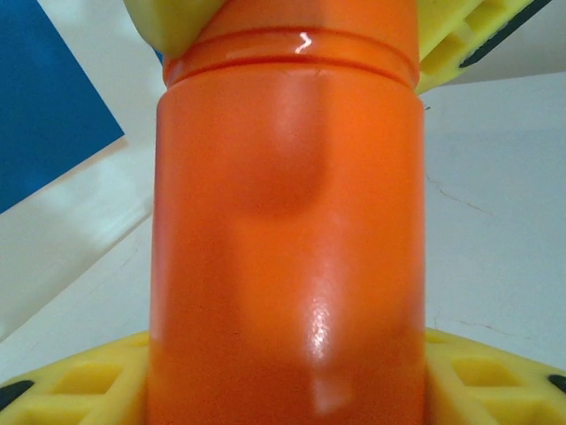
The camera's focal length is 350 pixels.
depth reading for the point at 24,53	45 centimeters
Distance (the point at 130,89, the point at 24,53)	14 centimeters
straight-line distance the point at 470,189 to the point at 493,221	5 centimeters
